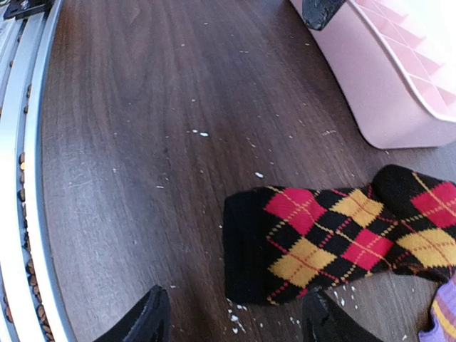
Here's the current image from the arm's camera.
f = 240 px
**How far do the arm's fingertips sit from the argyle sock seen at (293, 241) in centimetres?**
7.3 cm.

